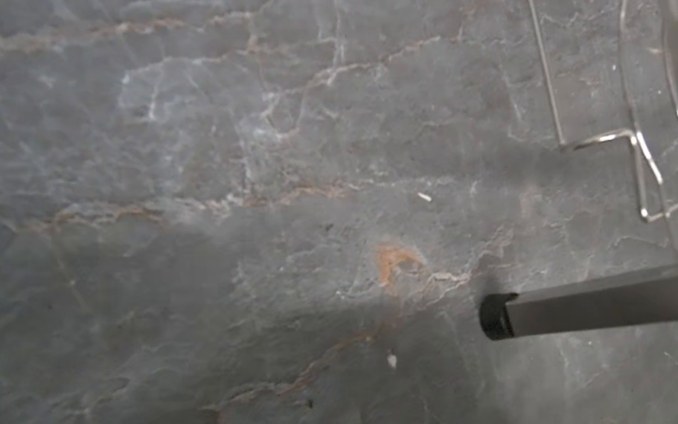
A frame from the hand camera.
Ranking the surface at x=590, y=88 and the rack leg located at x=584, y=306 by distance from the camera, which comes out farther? surface at x=590, y=88
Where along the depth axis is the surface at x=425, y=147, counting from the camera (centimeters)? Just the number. 17.4
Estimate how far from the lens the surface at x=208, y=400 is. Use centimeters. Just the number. 12.1
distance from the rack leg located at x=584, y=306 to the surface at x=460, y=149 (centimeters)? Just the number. 7.0
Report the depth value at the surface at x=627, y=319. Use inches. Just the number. 5.0
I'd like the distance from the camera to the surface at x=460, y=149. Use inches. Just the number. 7.2
